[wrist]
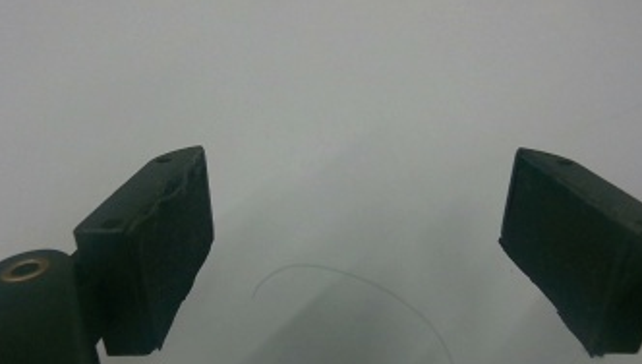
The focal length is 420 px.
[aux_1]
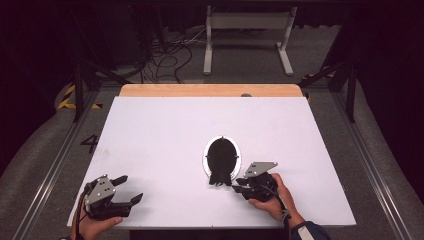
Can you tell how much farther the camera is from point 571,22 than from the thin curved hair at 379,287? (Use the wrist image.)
0.07 m

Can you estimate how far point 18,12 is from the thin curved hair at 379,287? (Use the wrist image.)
0.25 m

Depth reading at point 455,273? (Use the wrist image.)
0.13 m

